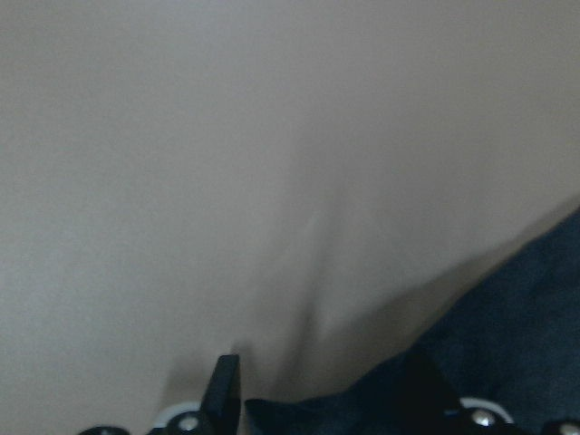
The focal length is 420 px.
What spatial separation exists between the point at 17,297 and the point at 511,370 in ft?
0.662

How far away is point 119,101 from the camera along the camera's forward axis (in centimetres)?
17.4

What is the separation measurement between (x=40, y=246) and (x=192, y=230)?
5.6 centimetres

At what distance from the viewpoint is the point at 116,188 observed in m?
0.166

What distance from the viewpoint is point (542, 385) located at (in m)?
0.183

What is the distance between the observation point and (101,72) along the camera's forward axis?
176 mm

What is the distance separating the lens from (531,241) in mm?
212

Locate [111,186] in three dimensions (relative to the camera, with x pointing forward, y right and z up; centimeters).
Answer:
(16.6, -7.0, 1.3)

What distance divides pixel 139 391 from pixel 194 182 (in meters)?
0.082

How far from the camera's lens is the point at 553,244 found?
0.210 metres

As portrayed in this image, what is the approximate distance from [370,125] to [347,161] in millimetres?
24

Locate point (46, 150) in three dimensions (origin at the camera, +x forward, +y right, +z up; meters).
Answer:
(0.167, -0.097, 0.027)

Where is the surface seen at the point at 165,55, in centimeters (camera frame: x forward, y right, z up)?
(18.3, -5.4, 7.1)

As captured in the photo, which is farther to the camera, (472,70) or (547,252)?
(472,70)

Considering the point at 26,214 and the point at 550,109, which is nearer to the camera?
the point at 26,214

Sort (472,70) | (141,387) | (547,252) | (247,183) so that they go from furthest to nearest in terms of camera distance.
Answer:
(472,70)
(547,252)
(247,183)
(141,387)

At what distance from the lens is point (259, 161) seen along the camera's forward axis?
0.186 m

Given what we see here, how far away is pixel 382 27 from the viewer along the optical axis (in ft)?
0.723

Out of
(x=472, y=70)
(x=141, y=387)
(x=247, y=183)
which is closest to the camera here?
(x=141, y=387)

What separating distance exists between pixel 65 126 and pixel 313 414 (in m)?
0.151

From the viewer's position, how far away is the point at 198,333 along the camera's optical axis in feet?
0.540

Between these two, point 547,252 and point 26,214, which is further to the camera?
point 547,252

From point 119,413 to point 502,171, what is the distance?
8.23 inches
